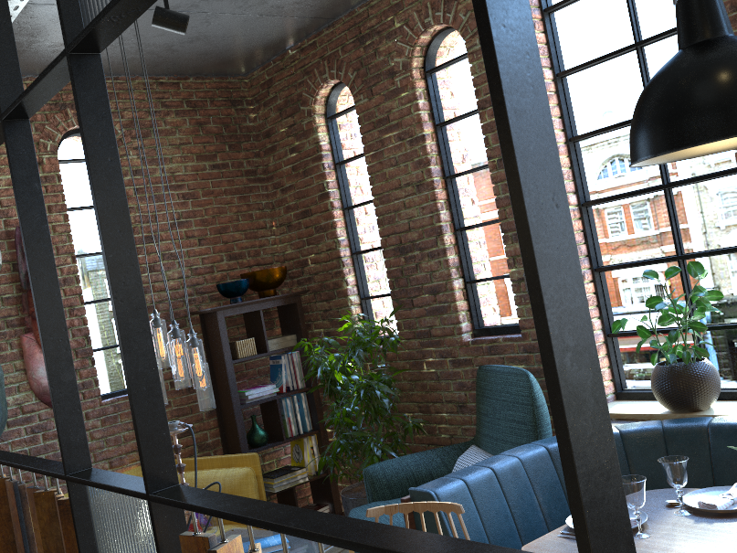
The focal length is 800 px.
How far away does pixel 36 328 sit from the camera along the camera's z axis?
4.58 metres

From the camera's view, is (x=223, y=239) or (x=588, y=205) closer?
(x=588, y=205)

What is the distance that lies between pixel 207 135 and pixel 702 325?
3434mm

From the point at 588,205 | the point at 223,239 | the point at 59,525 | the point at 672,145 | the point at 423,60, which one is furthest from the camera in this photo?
the point at 223,239

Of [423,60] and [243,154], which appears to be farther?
[243,154]

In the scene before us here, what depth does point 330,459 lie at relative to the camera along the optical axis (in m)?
4.75

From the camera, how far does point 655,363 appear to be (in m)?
4.03

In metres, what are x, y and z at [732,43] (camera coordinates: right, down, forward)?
(1.00, -0.65, 2.41)

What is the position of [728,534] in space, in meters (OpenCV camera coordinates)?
(1.13, 0.82, 2.75)

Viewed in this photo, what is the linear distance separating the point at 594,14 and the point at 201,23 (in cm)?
214

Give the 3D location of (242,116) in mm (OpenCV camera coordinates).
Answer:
(-928, -1177, 5862)

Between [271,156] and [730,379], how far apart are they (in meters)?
3.29

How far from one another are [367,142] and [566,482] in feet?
15.1

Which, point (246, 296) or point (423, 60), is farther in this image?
point (246, 296)

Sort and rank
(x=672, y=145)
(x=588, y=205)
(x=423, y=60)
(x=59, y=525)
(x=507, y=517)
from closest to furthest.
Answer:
(x=59, y=525) < (x=672, y=145) < (x=507, y=517) < (x=588, y=205) < (x=423, y=60)

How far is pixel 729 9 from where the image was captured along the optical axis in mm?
3454

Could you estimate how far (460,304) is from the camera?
476cm

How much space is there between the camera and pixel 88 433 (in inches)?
189

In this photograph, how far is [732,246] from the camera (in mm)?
3871

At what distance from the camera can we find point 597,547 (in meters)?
0.59

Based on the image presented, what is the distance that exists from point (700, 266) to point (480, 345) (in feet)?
4.03

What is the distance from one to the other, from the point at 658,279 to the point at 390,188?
176 cm

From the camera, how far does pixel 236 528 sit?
416cm
